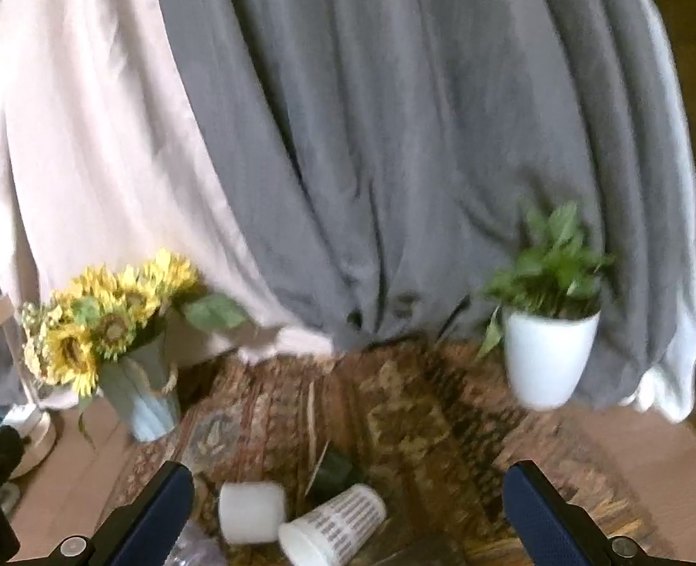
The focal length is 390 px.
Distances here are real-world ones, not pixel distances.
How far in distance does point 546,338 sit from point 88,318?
57.1cm

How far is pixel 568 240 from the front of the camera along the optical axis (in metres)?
0.45

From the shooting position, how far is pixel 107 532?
0.06 metres

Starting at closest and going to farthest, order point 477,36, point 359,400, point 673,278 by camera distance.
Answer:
point 673,278, point 477,36, point 359,400

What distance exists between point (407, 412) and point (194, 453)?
0.32 meters

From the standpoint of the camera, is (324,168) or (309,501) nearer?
(309,501)

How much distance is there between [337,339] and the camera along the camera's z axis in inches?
25.77

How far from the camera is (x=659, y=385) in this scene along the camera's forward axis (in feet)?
1.45

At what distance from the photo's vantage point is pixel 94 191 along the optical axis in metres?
0.52

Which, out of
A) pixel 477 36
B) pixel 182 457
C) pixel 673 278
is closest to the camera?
pixel 673 278

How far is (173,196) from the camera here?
0.53m

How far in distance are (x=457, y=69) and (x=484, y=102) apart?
6.7 cm

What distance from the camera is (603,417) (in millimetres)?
445

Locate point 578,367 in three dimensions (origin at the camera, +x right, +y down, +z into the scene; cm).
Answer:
(31.8, 10.3, 45.8)

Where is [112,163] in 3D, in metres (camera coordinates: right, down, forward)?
(-0.367, -0.207, 0.519)

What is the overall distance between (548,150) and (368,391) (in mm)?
440

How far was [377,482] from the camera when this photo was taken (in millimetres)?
410

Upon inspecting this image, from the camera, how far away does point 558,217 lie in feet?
1.48

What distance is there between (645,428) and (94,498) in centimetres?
80.1

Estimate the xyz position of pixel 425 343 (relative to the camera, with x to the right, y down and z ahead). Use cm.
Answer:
(13.4, 10.3, 65.7)

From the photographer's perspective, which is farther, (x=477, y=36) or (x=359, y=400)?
(x=359, y=400)

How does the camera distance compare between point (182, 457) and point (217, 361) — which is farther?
point (217, 361)

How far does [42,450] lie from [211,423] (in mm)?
343
